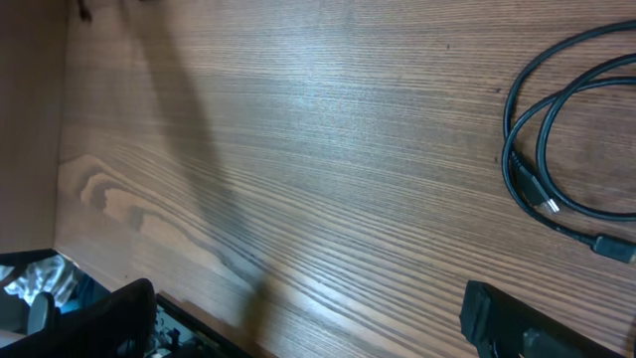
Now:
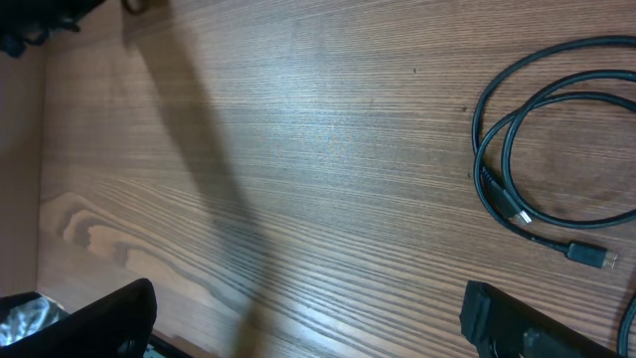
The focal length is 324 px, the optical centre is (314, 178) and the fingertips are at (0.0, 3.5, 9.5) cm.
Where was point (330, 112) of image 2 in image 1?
[355, 87]
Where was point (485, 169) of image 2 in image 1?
[514, 154]
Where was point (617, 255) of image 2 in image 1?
out of view
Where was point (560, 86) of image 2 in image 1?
[606, 69]
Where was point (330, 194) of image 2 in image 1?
[349, 171]
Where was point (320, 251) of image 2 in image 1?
[334, 227]
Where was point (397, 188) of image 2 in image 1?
[420, 169]
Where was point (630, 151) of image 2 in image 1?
out of view
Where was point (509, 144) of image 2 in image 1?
[546, 132]
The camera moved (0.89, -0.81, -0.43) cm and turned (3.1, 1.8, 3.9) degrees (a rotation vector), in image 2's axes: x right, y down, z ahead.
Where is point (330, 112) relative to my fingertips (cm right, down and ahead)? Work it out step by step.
In image 1: (355, 87)
Lens distortion: small
Corrected for the turn = (355, 87) rotated by (-3.1, -1.8, -3.9) degrees = (339, 104)
Shift in x = 339 - 330 = 9 px, too small to triangulate
Estimated depth ≈ 34.2 cm
Right of the camera = (x - centre x) · depth / focal length = (330 - 314) · 34.2 / 324 = 1.7 cm
Down from the camera = (y - centre y) · depth / focal length = (112 - 178) · 34.2 / 324 = -7.0 cm
Offset = (right, down, depth) - fingertips = (1.7, -7.0, 34.2) - (0.0, 3.5, 9.5) = (1.7, -10.5, 24.7) cm
Would closing now pinch that exact spot? no
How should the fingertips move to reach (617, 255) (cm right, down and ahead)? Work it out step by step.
In image 1: out of view, so can't triangulate
Estimated depth ≈ 23.0 cm
Right of the camera ≈ 21.8 cm
Down from the camera ≈ 5.5 cm
Offset = (right, down, depth) - fingertips = (21.8, 5.5, 23.0) - (0.0, 3.5, 9.5) = (21.8, 2.0, 13.5) cm
Would closing now pinch that exact spot? no
